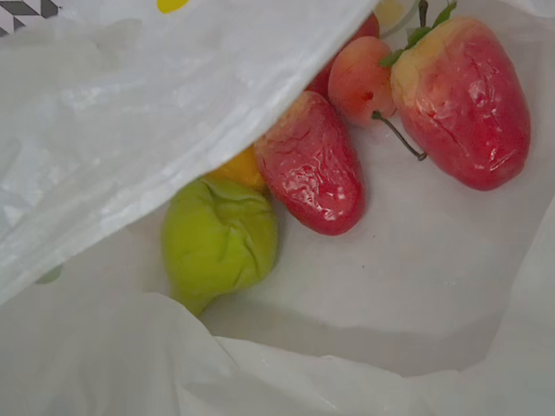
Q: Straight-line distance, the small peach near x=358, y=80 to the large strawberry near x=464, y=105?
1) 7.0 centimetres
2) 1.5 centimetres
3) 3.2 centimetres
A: 1)
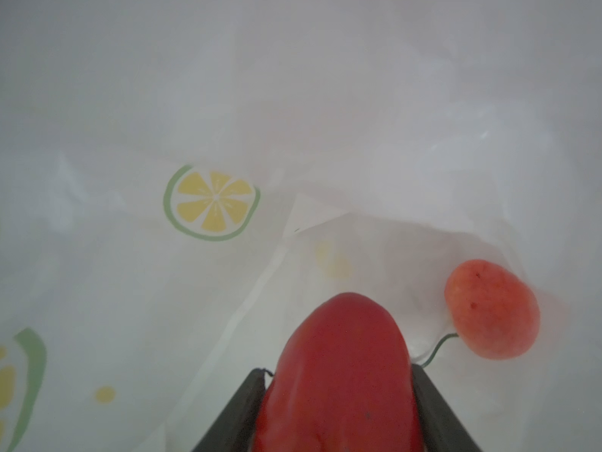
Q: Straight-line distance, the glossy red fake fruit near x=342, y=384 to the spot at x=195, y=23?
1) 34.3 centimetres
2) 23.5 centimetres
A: 1)
